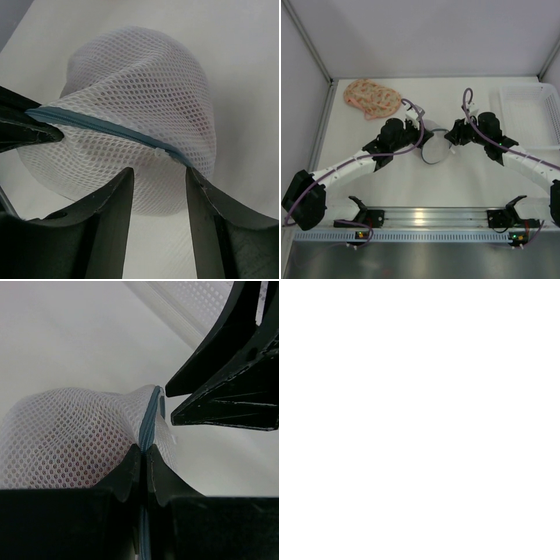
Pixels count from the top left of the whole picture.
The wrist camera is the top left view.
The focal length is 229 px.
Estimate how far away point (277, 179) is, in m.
0.245
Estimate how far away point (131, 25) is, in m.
0.386
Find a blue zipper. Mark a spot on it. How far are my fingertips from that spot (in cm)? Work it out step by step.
Where the fingertips would meet: pixel (159, 172), depth ≈ 14.9 cm
Blue zipper: pixel (96, 124), depth ≈ 13.7 cm
Forward = object depth − fingertip depth = 13.7 − 14.9 = -1.2 cm
Right of the fingertips ≈ -3.8 cm
Down from the fingertips ≈ -3.0 cm
Straight-line distance = √(forward² + right² + down²) = √((-1.2)² + (-3.8)² + (-3.0)²) = 5.0 cm
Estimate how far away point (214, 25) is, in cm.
32.0
